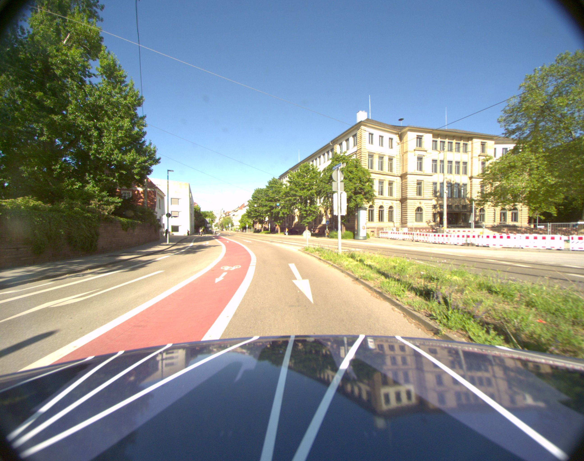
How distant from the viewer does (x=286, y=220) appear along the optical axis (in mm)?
66981

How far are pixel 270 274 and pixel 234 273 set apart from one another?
58.5 inches

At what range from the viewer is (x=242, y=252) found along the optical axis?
15363mm

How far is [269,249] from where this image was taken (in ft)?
56.5

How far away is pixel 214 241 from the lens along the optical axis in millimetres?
28811

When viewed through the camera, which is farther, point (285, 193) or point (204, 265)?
point (285, 193)

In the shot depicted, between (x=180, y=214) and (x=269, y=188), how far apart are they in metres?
24.1

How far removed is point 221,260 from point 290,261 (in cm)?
404

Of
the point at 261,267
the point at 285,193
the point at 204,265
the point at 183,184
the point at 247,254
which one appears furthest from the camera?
the point at 183,184

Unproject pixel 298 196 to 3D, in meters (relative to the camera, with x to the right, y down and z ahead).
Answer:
(0.98, -7.12, 40.66)

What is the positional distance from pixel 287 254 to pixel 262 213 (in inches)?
2152

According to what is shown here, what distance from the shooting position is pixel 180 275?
790 cm

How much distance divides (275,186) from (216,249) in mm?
38140

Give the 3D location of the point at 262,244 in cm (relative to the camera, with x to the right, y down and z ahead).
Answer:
(-324, 126, 2190)

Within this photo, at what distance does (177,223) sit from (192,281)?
5228 cm

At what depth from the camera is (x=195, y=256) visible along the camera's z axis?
13512 millimetres

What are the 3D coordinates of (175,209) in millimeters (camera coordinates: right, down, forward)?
(-29928, -6035, 51986)

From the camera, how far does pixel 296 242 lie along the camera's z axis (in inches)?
909

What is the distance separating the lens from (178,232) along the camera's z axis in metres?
52.4

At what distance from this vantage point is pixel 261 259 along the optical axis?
11668 millimetres

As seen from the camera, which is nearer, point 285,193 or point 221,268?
point 221,268

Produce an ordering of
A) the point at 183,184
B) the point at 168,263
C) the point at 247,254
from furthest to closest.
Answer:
the point at 183,184 > the point at 247,254 > the point at 168,263
